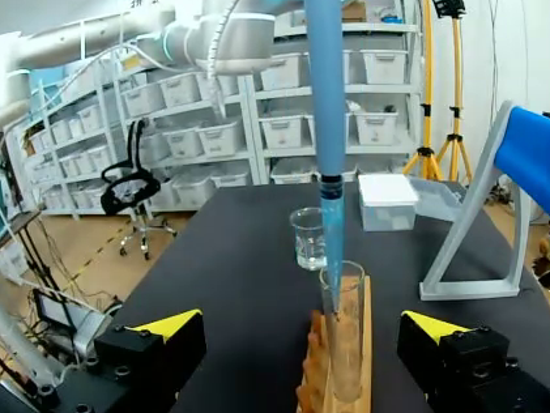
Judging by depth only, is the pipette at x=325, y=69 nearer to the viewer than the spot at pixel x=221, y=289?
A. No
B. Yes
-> B
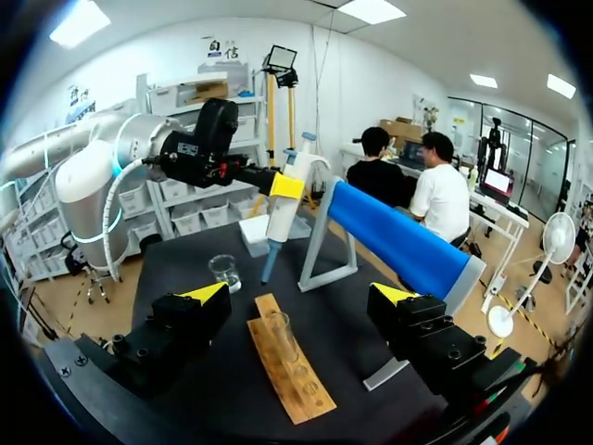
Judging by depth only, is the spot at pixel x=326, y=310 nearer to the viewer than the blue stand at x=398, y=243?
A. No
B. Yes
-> A
